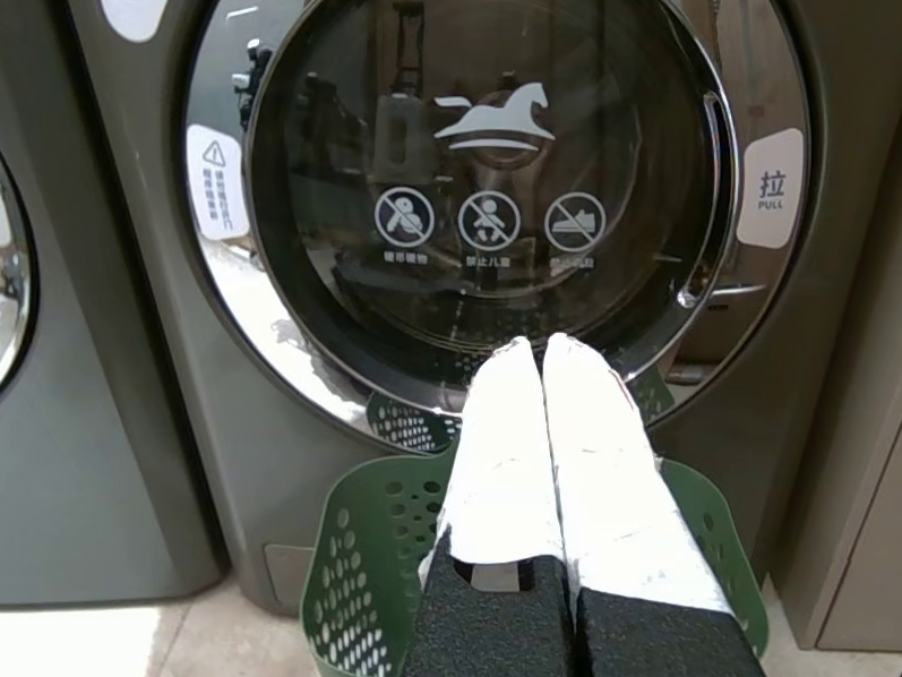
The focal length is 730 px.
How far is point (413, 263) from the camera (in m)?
0.650
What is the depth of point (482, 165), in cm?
60.3
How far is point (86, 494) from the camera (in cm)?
85.0
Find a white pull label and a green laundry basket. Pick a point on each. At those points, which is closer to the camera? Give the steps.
White pull label: at (775, 154), depth ≈ 58.2 cm
Green laundry basket: at (383, 505), depth ≈ 76.3 cm
Comparison: 58.2 < 76.3
Answer: white pull label
